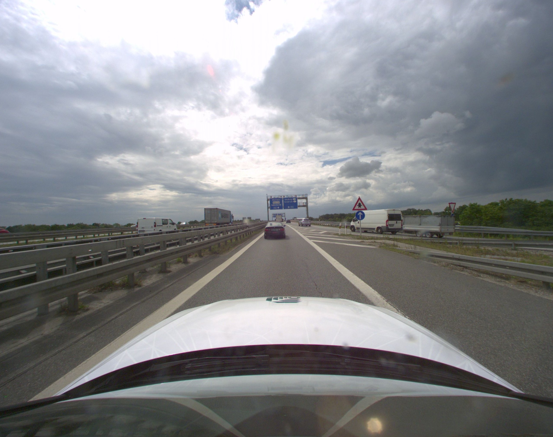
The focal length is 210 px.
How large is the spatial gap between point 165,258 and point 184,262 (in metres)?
1.92

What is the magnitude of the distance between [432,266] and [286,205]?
7063 centimetres

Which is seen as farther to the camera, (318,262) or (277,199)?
(277,199)

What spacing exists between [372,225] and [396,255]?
14.4 m

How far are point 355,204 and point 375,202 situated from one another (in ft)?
4.59

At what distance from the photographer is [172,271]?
6502 millimetres

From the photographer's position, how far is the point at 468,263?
5795 millimetres

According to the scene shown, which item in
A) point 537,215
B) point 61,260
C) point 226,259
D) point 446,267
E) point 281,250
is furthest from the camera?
point 537,215

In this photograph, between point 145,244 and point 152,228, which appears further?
point 152,228

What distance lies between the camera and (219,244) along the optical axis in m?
11.6

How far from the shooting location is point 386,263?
681 cm

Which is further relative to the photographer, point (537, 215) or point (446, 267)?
point (537, 215)

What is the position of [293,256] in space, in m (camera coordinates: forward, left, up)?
(8.55, -0.71, -1.55)

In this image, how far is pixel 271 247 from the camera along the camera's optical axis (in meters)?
11.5

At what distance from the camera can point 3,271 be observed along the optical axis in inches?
104

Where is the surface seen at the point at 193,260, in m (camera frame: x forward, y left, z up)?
(8.48, 3.31, -1.66)

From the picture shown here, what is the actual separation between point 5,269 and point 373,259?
8422 mm

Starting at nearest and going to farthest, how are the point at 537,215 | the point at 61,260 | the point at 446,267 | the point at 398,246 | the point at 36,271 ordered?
the point at 61,260
the point at 36,271
the point at 446,267
the point at 398,246
the point at 537,215

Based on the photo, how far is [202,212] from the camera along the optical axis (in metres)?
39.0

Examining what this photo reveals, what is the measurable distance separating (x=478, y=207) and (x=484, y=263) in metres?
73.9

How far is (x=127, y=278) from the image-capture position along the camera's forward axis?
4.87 metres

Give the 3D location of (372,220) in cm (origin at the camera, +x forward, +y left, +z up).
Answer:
(2098, -971, -23)

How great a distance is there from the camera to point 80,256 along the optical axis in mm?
3588
